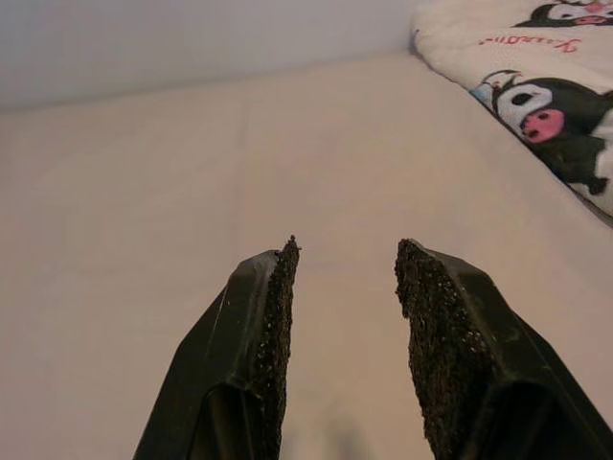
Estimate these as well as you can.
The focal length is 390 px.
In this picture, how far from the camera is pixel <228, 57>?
82.8 cm.
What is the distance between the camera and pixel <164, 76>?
83.5 cm.
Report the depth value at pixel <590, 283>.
26.8 cm.
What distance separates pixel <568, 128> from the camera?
38.4 cm.
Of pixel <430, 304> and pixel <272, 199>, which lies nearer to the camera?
Pixel <430, 304>.
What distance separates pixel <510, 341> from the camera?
6.3 cm.
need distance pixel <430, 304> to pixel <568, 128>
39.7 cm.
